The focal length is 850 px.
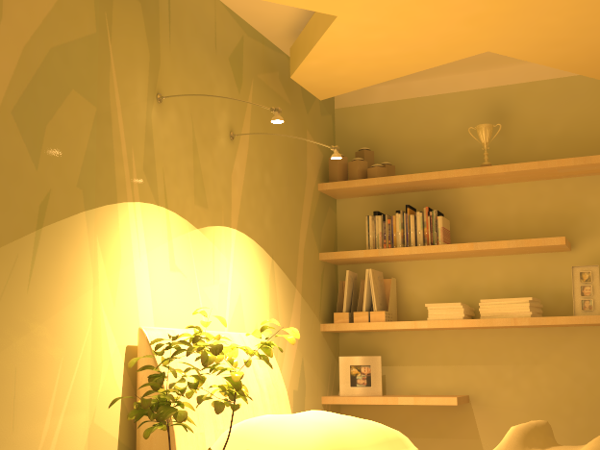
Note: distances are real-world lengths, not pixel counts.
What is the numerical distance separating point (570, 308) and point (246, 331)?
1797 mm

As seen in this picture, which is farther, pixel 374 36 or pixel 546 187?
pixel 546 187

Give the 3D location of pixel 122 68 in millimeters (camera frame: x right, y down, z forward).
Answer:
(-651, -573, 3126)

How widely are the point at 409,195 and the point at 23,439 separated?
2991mm

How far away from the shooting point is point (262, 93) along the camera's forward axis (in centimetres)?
427

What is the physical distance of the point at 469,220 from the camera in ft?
15.8

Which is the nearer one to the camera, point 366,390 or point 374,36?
point 374,36

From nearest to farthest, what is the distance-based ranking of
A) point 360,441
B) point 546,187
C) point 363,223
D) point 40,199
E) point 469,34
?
point 40,199, point 360,441, point 469,34, point 546,187, point 363,223

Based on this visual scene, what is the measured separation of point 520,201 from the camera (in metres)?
4.72

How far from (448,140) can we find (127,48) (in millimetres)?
2322

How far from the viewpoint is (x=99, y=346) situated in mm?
2865

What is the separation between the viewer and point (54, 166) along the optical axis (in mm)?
2718

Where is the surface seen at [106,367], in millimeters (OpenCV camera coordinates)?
(-661, 487, 2889)

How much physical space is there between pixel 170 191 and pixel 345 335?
1.97 m

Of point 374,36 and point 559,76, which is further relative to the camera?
point 559,76

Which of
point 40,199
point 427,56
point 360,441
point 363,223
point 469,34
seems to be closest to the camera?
point 40,199

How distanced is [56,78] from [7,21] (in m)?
0.26

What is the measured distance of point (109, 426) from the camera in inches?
113

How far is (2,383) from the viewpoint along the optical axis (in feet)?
7.96

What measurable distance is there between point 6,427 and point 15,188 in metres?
0.70

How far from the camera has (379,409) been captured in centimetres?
486

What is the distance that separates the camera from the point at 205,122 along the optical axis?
3.68 metres

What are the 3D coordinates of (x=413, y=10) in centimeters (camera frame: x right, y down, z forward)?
(46, -86, 344)
